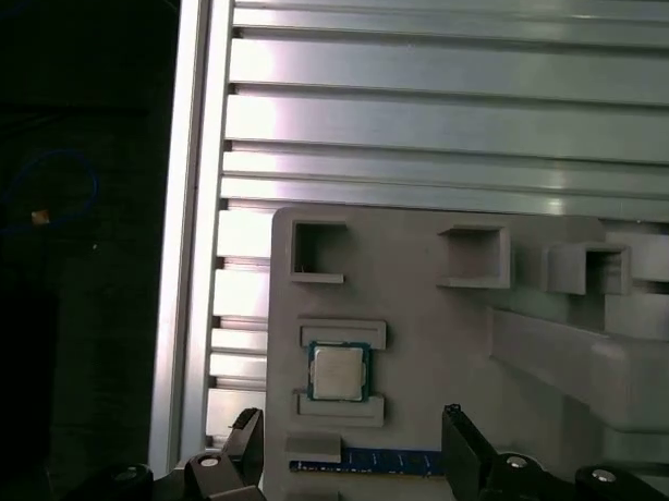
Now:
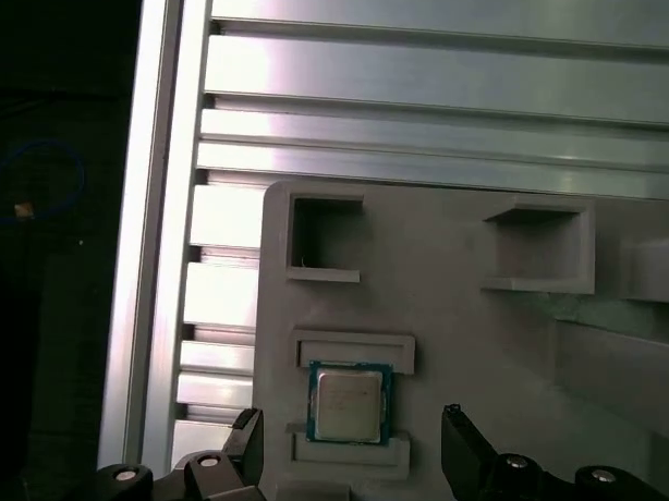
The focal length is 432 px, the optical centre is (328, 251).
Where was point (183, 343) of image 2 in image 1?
[213, 331]
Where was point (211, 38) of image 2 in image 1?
[229, 97]
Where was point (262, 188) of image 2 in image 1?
[270, 212]
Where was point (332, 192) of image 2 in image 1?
[323, 218]
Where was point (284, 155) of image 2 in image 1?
[287, 186]
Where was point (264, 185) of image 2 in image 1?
[272, 209]
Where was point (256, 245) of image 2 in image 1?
[267, 256]
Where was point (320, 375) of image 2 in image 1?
[317, 351]
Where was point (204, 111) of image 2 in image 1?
[225, 153]
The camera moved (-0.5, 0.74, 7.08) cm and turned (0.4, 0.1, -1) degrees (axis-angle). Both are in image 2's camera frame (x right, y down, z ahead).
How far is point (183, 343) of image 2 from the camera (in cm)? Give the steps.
Same point in image 1: (213, 331)
Lens distortion: small
Corrected for the turn = (213, 331) rotated by (-0.4, -0.1, 1) degrees = (211, 332)
Disparity in x = 211 - 183 = 28 px
Pixels from centre = 211 - 328 = -117 px
Depth = (focal length * move right - pixels from centre * move ahead) / disparity = (432 * (-0.5) - (-117) * 7.08) / 28 = (-216 - (-828.36)) / 28 = 612.36 / 28 = 21.9 cm
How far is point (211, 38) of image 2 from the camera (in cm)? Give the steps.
Same point in image 1: (229, 97)
Lens distortion: small
Corrected for the turn = (229, 97) rotated by (-0.4, -0.1, 1) degrees = (231, 99)
Disparity in y = 99 - 38 = 61 px
Pixels from centre = 99 - 251 = -152 px
Depth = (focal length * move down - pixels from centre * move ahead) / disparity = (432 * 0.74 - (-152) * 7.08) / 61 = (319.68 - (-1076.16)) / 61 = 1395.84 / 61 = 22.9 cm
